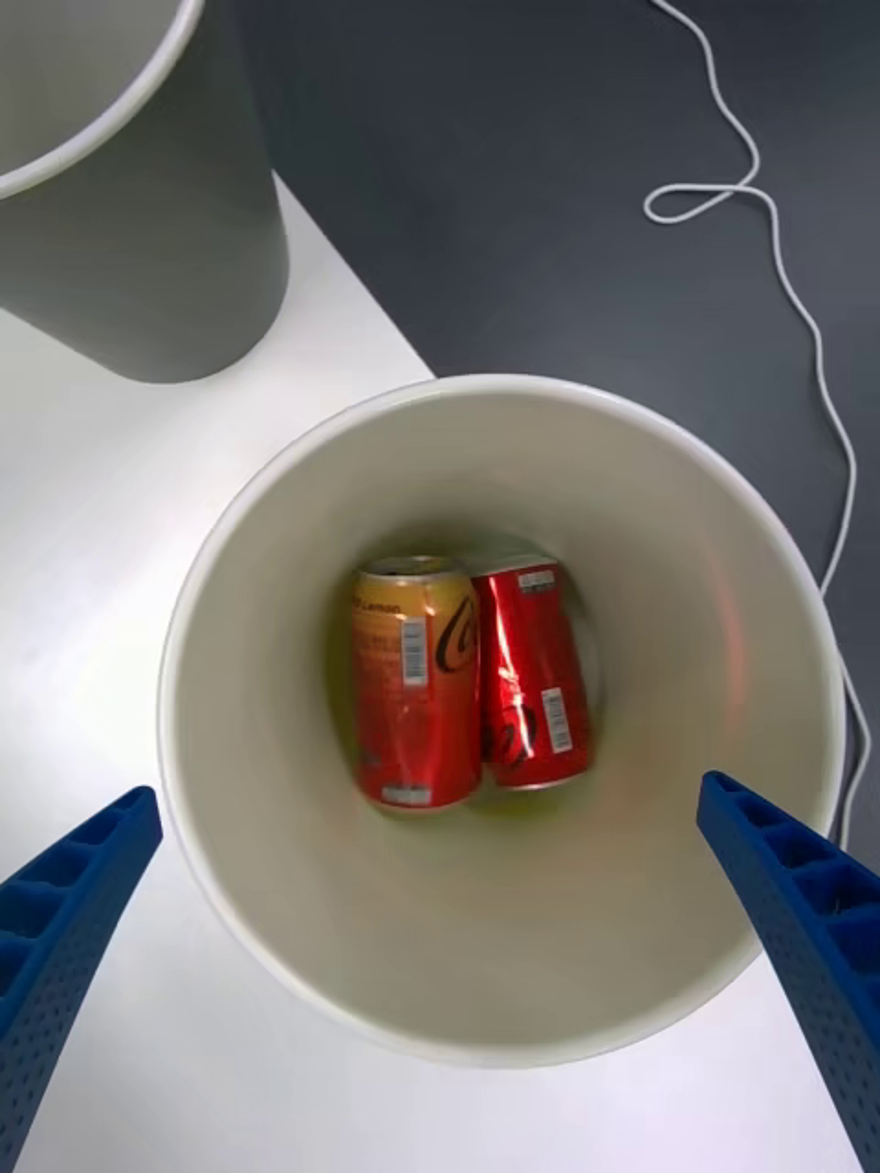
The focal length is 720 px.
Between the green bin at (239, 882) and the can at (415, 690), the object deeper in the scene is the can.
The physical width of the can at (415, 690) comes out to 6 cm.
The gray bin at (156, 275) lies at roughly 32 cm from the camera.
